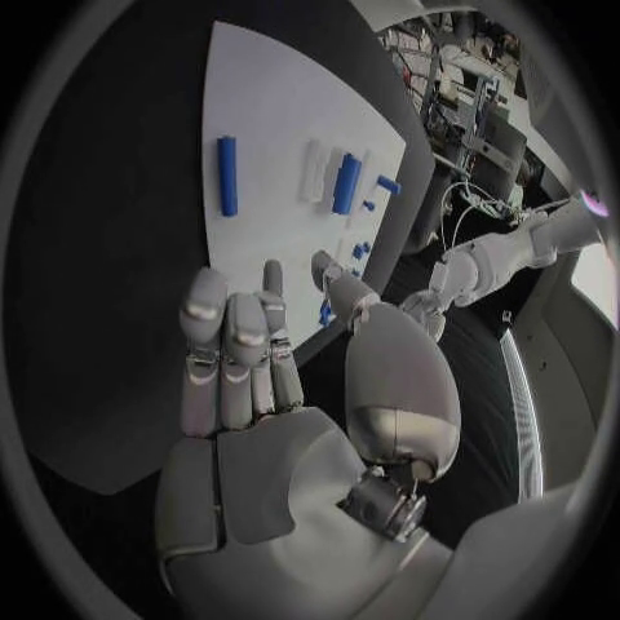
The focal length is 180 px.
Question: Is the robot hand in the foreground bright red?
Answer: No, it's grey

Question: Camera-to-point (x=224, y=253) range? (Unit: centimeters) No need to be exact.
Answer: 16 centimeters.

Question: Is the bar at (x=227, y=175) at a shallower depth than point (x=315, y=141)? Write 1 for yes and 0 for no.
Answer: 1

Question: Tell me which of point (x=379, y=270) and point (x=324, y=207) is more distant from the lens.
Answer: Point (x=379, y=270).

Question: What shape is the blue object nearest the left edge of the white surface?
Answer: A long, straight bar

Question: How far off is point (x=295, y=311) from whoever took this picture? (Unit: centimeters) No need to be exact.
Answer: 31 centimeters.

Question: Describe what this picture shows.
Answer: A grey robotic hand reaches toward a white board holding several blue pieces on a dark surface, with a white robotic arm and cluttered equipment in the background.

